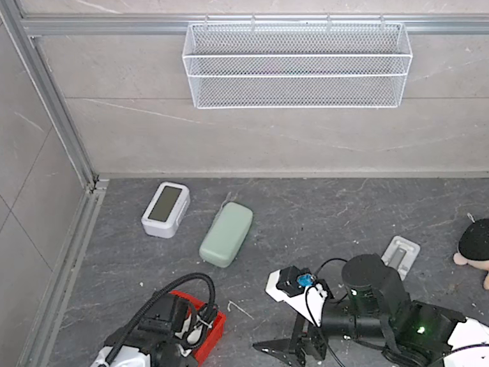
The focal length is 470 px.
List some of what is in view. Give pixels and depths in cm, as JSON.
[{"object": "white digital clock", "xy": [168, 205], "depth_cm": 111.6}, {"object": "mint green zipper case", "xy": [221, 246], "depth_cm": 104.7}]
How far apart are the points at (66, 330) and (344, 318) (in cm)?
63.7
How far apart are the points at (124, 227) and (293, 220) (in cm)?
41.0
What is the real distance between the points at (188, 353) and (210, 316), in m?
0.07
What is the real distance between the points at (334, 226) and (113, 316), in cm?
53.5
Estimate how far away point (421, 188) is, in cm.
121.8
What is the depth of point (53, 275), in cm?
110.4
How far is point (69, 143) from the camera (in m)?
1.15
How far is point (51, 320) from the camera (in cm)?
99.4
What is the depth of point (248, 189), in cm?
121.2
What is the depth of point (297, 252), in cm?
108.1
